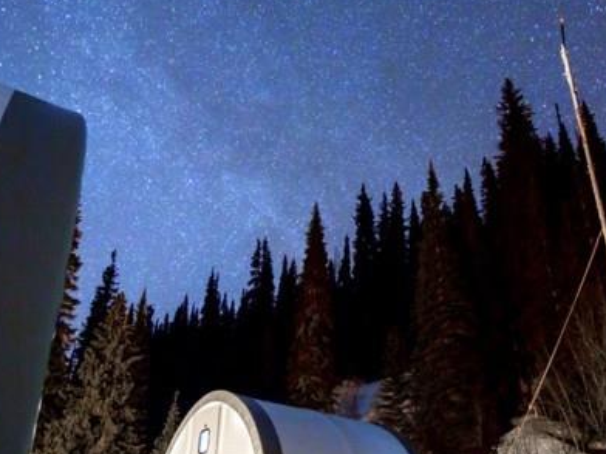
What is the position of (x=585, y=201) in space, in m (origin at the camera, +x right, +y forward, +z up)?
(18.70, 35.06, 1.70)

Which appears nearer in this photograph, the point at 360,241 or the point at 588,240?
the point at 588,240

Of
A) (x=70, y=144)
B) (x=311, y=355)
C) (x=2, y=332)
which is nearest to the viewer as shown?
(x=2, y=332)

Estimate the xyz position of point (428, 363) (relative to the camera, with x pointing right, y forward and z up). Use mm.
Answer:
(6506, 28269, -6932)

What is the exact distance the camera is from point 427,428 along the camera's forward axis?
26.3m

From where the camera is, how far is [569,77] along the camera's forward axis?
1021 cm

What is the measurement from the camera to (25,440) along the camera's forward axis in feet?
7.72

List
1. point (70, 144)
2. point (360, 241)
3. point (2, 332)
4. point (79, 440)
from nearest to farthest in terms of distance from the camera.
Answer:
point (2, 332) < point (70, 144) < point (79, 440) < point (360, 241)

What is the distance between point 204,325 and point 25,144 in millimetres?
60441

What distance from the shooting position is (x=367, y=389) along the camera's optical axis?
44.0 meters

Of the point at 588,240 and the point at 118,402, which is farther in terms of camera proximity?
the point at 588,240

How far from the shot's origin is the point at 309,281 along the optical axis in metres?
38.3

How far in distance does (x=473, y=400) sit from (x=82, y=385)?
17.2m

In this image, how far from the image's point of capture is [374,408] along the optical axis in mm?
35676

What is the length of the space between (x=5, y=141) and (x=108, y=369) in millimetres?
21438

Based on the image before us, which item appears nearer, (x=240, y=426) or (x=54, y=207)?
(x=54, y=207)

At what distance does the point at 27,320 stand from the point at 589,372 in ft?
50.2

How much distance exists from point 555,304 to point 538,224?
7305 mm

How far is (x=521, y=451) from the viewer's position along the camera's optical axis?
1922cm

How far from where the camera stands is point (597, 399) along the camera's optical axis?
1312 centimetres

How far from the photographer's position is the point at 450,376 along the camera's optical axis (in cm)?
2699

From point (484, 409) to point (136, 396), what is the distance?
16.4 metres

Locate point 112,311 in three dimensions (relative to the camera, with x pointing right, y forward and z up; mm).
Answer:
(-7825, 23840, -3422)
